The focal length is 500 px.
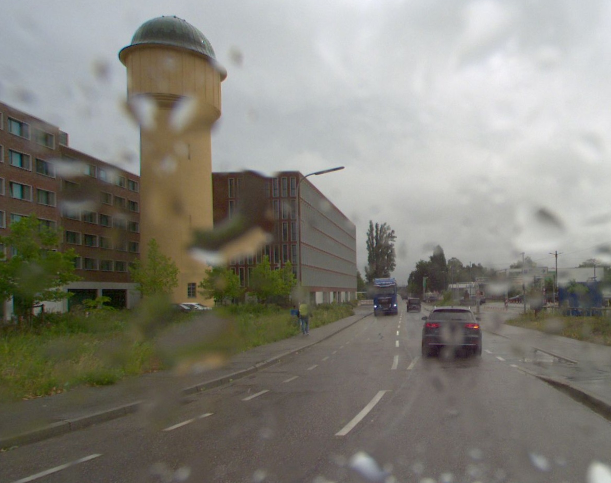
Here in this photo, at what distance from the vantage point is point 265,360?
1424 cm

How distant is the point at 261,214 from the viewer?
8216 centimetres

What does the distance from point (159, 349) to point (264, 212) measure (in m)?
69.2

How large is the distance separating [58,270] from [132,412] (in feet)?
57.0

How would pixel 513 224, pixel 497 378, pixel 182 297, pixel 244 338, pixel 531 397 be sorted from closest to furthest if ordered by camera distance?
pixel 531 397
pixel 497 378
pixel 244 338
pixel 513 224
pixel 182 297

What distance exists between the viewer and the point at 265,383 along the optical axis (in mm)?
10305

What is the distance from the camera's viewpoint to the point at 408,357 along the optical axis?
1322 centimetres

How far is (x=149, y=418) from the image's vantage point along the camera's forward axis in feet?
24.8

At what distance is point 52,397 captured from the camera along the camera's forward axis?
9669mm

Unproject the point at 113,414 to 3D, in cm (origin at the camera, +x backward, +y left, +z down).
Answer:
(-813, 268, 253)

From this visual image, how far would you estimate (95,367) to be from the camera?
440 inches

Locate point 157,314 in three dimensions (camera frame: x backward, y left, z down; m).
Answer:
(-32.97, 8.26, 4.41)

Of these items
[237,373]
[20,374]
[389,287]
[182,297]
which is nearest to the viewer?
[20,374]

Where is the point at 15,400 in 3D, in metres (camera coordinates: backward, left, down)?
(-9.21, 4.38, 2.54)

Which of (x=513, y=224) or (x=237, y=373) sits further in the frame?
(x=513, y=224)

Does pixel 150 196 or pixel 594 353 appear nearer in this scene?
pixel 594 353

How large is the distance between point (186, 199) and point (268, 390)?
62603mm

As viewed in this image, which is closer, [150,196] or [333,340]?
[333,340]

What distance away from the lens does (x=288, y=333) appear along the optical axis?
24.6 m

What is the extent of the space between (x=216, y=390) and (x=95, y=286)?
69.8 m

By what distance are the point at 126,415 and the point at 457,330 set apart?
8.27 m

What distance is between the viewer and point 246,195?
83087 mm

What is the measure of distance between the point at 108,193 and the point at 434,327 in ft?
237
